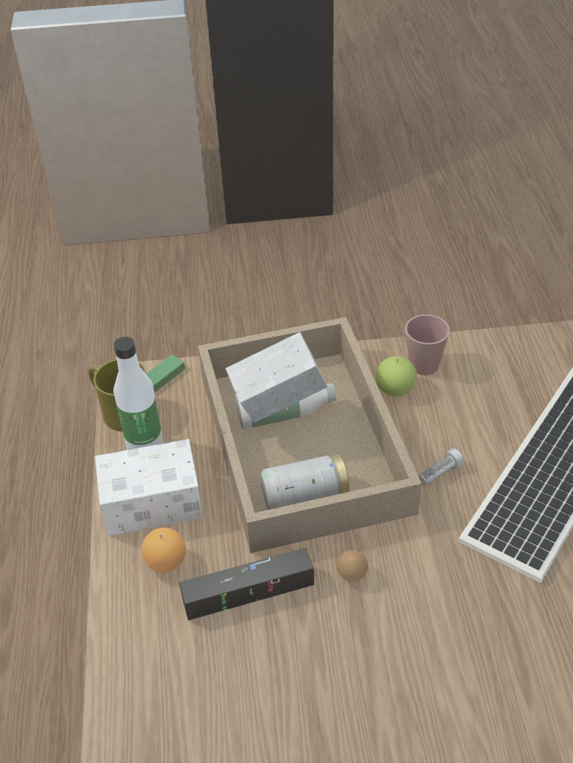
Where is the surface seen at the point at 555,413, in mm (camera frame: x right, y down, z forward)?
(437, 53, 1574)

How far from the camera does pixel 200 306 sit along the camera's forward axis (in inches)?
109.08

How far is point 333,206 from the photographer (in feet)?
10.15

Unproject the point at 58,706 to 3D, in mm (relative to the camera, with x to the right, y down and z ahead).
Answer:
(-454, 648, 1929)

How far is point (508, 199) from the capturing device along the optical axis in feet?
10.14

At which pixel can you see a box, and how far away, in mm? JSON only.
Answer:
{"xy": [148, 487], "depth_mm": 1417}

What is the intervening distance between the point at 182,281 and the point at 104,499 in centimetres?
152.4

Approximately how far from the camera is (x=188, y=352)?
103.90 inches

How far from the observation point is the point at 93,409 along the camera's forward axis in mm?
2499

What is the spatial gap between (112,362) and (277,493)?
14.82 inches

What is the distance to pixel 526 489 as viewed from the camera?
1472 mm

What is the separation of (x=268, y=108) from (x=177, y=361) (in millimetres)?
1321

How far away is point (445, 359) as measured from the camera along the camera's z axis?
169.5cm

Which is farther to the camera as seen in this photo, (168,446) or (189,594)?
(168,446)

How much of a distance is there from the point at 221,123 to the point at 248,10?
0.34 metres

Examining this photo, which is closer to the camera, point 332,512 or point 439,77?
point 332,512

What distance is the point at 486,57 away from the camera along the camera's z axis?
3.75m
